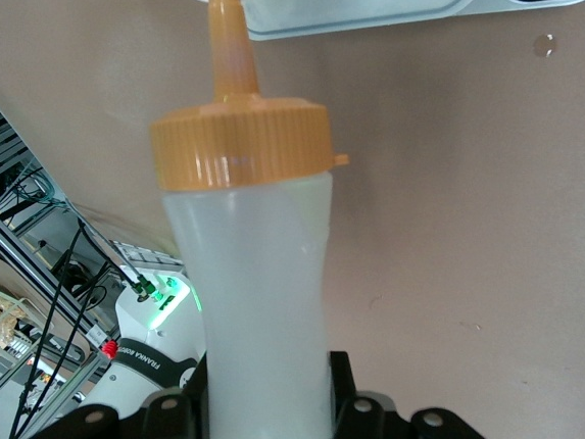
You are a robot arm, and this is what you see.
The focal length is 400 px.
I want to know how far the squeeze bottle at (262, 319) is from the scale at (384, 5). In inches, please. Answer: The Euclidean distance from the squeeze bottle at (262, 319) to the scale at (384, 5) measures 7.1 inches.
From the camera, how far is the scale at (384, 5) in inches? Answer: From the viewpoint of this photo, the scale at (384, 5) is 8.0 inches away.
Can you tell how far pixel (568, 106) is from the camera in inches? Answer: The camera sees pixel (568, 106) at a depth of 8.9 inches.
